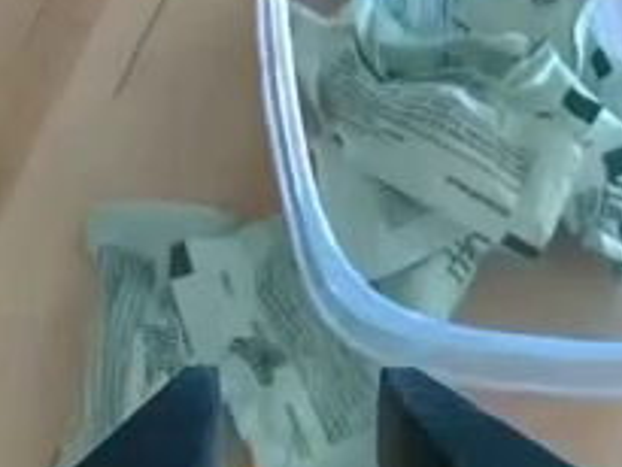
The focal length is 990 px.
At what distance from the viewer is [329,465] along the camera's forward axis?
0.606 ft

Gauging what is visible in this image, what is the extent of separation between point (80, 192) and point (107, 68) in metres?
0.03

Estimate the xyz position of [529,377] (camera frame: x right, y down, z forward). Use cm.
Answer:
(3.4, 2.3, 15.9)

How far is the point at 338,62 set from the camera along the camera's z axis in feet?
0.59

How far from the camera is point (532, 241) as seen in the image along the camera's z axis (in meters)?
0.17

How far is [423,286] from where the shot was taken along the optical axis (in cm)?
19.0

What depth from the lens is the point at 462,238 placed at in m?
0.19

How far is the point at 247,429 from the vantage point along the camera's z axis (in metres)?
0.18

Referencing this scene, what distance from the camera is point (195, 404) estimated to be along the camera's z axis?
93mm

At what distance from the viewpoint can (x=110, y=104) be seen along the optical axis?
20.9cm

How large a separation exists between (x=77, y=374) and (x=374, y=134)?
7.2 cm

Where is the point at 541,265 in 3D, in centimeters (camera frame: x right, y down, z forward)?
(4.7, 0.7, 20.9)

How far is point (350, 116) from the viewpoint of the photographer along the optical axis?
178mm

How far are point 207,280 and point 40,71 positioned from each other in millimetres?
62

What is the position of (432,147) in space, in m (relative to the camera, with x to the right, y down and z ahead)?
(0.021, -0.015, 0.175)

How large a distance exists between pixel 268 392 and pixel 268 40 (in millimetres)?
65

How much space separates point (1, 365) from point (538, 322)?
10.7cm

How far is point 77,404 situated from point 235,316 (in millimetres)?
34
